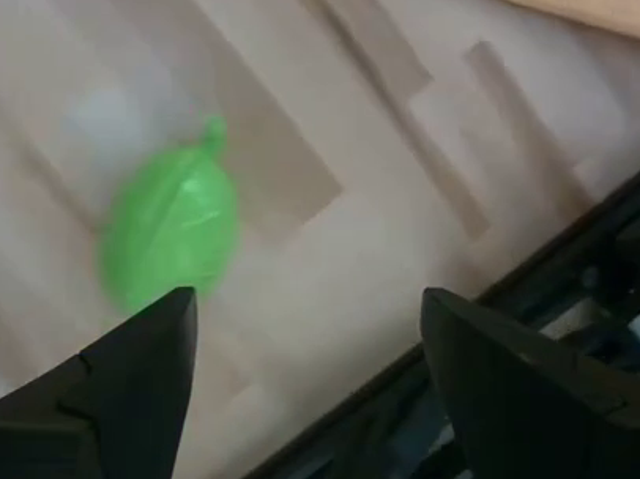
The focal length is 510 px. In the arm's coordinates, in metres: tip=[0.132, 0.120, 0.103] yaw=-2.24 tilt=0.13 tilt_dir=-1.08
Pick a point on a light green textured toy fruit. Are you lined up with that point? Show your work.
Light green textured toy fruit: pixel (171, 232)
Where the gripper would land: (284, 200)
Gap right in the picture ≈ -0.045 m
Gap up in the picture ≈ -0.005 m
Picture right, in the arm's axes = (cos(yaw), sin(yaw)) = (cos(-2.24), sin(-2.24)) = (-0.620, -0.784)
Picture up, in the arm's axes = (-sin(yaw), cos(yaw)) = (0.784, -0.620)
Move = gap right × picture right + gap up × picture up = -0.045 × (-0.620, -0.784) + (-0.005) × (0.784, -0.620) = (0.024, 0.038) m
Goal = tip + move = (0.132, 0.120) + (0.024, 0.038) = (0.156, 0.158) m
Length of the move = √(0.024² + 0.038²) = 0.045 m
Lined up (within 0.02 m)? 0.045 ≥ 0.02, so no
